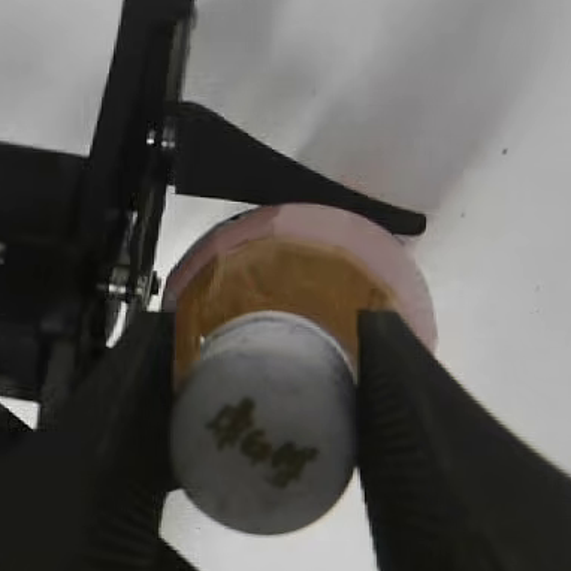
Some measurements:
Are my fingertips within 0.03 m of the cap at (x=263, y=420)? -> Yes.
